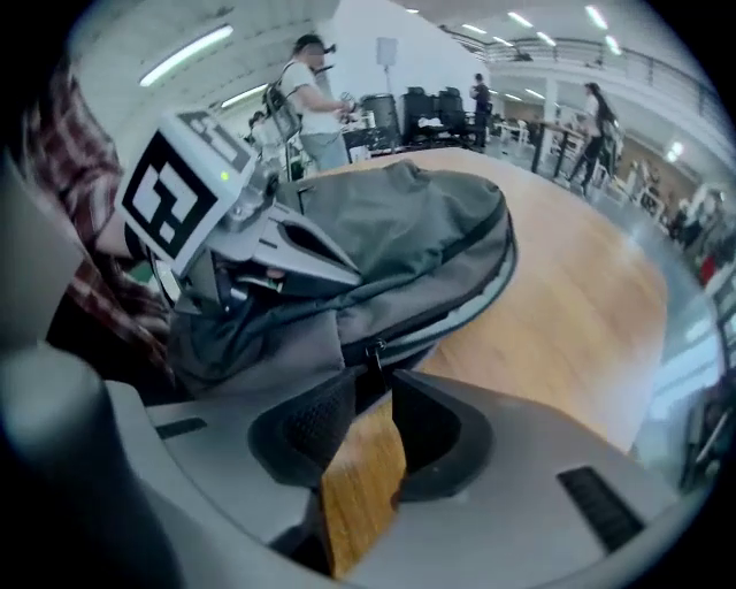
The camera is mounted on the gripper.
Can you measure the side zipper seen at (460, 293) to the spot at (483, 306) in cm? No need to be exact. 2 centimetres
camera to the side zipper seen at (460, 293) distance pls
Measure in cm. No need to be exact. 14 centimetres
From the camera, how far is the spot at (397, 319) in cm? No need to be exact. 13 centimetres
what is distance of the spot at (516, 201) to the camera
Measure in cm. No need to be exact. 29 centimetres
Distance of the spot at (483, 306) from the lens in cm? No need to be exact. 12 centimetres
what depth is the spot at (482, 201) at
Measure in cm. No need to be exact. 15 centimetres
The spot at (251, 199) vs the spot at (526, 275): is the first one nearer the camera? yes
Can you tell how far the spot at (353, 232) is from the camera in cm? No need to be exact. 22 centimetres
